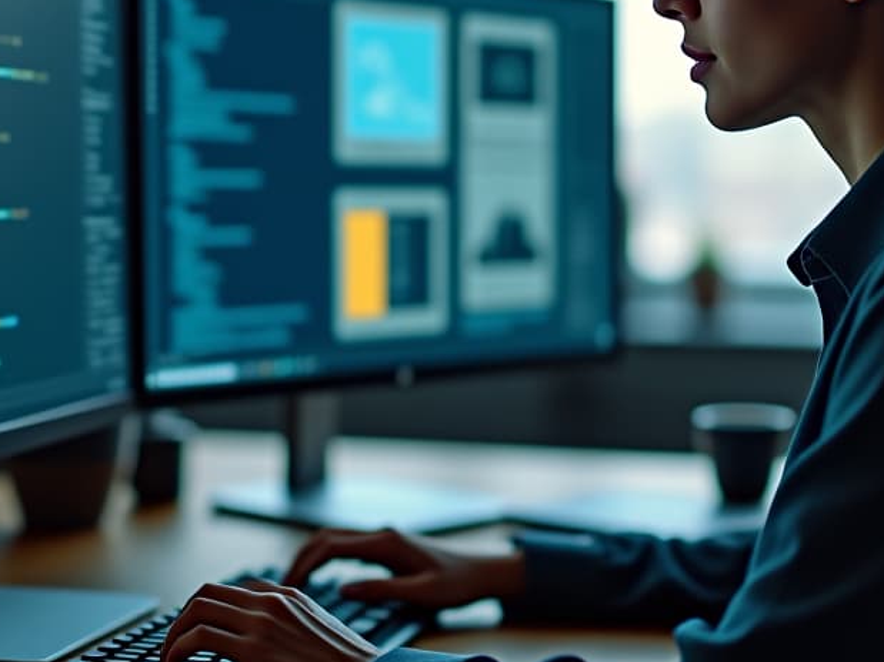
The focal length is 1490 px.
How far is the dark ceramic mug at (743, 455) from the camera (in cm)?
152.2
